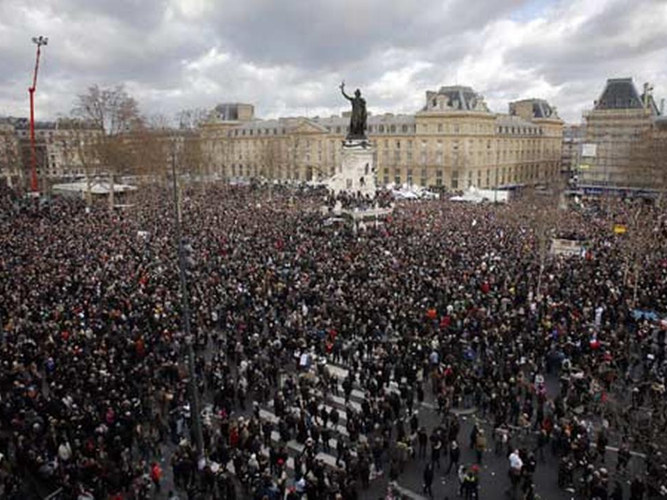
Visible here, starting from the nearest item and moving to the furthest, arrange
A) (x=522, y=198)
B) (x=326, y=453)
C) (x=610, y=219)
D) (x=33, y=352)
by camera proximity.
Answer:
(x=326, y=453) → (x=33, y=352) → (x=610, y=219) → (x=522, y=198)

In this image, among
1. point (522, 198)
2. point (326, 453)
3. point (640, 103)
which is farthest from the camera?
point (640, 103)

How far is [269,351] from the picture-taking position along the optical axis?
17.9 m

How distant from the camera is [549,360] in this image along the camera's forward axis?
1681 cm

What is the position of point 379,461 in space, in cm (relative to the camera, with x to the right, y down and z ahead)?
(114, 524, 1245)

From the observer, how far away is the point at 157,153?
65.9 m

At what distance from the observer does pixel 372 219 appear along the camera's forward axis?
135 ft

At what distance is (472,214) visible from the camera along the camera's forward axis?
43.6 meters

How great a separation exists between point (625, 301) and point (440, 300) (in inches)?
309

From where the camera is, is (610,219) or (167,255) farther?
(610,219)

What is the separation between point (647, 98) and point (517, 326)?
7192 centimetres

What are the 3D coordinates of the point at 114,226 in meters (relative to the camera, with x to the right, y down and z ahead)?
(-16.60, -1.83, 39.60)

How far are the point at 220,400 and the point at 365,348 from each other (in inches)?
238

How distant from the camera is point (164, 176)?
2696 inches

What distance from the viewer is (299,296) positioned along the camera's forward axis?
75.7 ft

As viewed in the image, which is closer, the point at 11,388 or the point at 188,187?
the point at 11,388

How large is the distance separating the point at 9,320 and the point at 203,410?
10.3 m

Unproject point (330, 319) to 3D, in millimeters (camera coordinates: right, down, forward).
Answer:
(-108, 2857, 20903)

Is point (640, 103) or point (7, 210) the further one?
point (640, 103)

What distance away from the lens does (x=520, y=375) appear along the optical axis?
51.0 ft

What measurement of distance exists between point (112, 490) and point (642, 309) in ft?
67.7

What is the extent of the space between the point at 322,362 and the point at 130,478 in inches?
270

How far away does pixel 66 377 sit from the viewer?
15.5m
